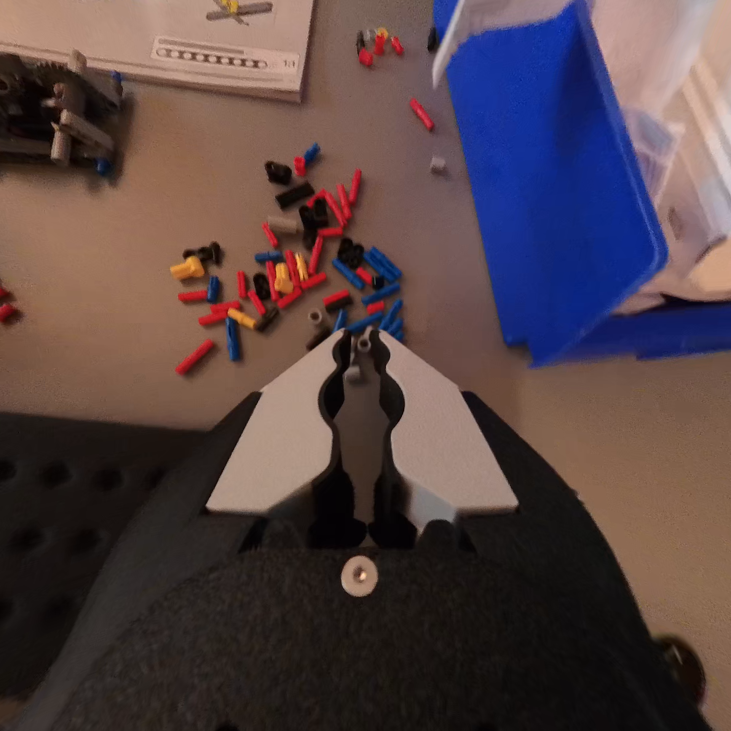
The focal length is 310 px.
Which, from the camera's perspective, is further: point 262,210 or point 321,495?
point 262,210

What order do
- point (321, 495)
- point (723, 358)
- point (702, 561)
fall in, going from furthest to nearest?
1. point (723, 358)
2. point (702, 561)
3. point (321, 495)

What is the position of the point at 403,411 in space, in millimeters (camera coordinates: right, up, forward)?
(11, -13, 88)

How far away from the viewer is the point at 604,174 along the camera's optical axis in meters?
0.096

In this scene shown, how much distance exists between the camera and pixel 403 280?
0.614 feet

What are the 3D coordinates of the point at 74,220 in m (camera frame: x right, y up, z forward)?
(-0.167, 0.083, 0.176)

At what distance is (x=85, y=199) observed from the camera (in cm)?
17.9

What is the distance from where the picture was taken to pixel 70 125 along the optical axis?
16.6 centimetres

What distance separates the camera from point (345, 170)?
0.655ft

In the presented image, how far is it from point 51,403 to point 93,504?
6.5cm

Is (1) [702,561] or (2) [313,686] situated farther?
(1) [702,561]

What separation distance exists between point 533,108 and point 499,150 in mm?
33

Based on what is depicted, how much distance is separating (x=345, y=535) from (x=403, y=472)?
0.342ft

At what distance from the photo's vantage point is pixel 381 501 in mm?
158

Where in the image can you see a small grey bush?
[363, 345]

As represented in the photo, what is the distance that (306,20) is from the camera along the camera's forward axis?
0.218 meters

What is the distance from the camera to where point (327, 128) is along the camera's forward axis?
0.205 m

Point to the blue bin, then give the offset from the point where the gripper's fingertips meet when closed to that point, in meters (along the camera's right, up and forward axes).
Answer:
(554, 198), offset (0.076, 0.052, -0.030)

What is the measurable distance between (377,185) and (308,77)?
0.095 m
